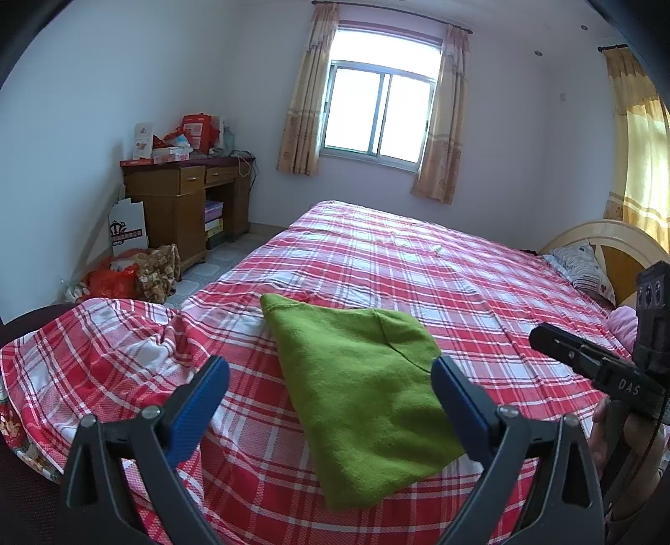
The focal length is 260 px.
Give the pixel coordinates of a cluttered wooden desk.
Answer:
[184, 197]

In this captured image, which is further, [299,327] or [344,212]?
[344,212]

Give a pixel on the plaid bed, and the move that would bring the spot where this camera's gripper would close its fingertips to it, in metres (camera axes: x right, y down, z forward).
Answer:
(419,268), offset (0.276, -0.086, 0.599)

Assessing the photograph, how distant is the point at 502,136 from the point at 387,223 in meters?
1.856

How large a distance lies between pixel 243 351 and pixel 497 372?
413mm

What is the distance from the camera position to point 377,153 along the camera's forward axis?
2.170 m

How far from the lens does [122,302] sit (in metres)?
0.367

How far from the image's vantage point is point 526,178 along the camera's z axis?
71.81 inches

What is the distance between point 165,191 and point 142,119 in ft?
2.423

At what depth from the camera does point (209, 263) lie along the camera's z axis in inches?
72.20

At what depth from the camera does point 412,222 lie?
1391 millimetres

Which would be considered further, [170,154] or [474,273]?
[170,154]

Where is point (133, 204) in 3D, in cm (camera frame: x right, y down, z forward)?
(-131.4, -55.3, 131.0)

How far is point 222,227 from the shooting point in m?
2.161

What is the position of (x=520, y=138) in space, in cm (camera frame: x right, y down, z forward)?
(192.8, -147.1, 167.8)

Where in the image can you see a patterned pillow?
(582, 268)

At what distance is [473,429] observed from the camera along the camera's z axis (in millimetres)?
74

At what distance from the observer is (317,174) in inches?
89.25

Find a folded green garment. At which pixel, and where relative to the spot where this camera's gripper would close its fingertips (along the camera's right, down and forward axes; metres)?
(360,390), offset (0.036, 0.077, 0.127)

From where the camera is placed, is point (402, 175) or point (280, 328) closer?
point (280, 328)

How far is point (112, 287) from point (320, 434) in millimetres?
1564
